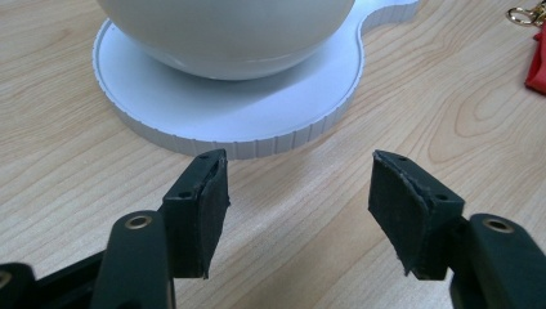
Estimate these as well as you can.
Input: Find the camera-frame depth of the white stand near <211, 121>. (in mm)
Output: The depth is 146 mm.
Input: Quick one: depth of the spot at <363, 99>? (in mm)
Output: It's 178 mm away.
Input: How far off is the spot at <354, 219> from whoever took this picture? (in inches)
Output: Its depth is about 5.3 in.
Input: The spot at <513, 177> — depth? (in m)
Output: 0.154 m from the camera.
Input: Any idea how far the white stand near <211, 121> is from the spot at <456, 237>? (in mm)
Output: Looks like 116 mm.
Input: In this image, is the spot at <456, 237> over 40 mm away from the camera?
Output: yep
